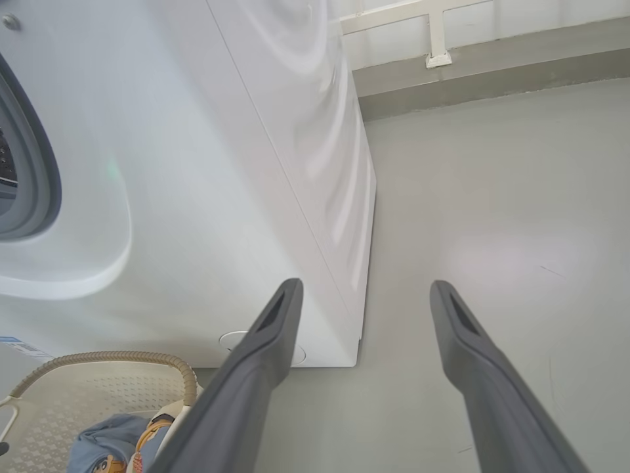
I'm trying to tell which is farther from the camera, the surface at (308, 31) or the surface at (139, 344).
The surface at (139, 344) sits farther back.
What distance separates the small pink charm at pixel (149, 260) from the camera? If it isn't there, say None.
None
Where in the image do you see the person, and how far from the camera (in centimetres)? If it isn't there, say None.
None
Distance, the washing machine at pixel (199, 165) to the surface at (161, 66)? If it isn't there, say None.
Somewhere around 5.9 cm.
